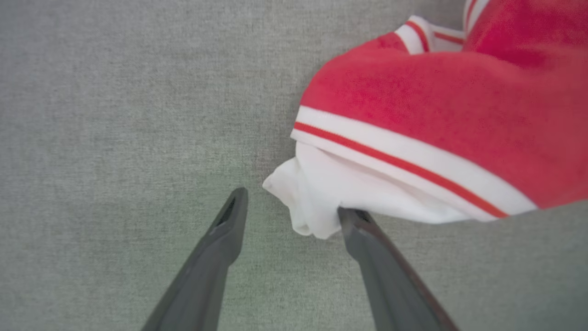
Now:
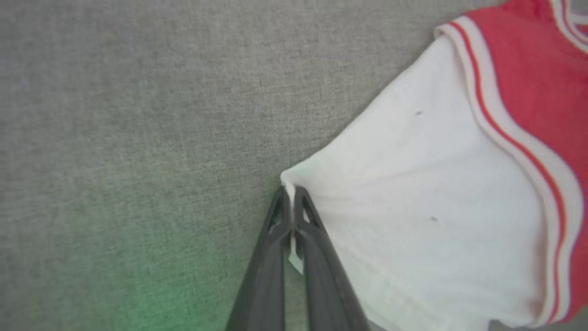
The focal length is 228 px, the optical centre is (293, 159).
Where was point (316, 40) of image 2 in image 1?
out of view
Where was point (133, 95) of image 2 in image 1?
out of view
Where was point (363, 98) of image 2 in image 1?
out of view
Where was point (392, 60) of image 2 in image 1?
out of view
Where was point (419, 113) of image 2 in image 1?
out of view
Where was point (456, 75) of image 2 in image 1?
out of view
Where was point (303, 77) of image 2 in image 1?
out of view
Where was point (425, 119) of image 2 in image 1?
out of view
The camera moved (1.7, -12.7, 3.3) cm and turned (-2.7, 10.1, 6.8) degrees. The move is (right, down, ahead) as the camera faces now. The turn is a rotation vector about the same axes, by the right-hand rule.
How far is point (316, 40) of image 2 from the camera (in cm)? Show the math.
In image 1: out of view, so can't triangulate
Depth by eye ~ 9.6 cm
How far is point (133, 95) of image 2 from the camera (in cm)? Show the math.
In image 1: out of view, so can't triangulate
Depth by eye ~ 8.2 cm
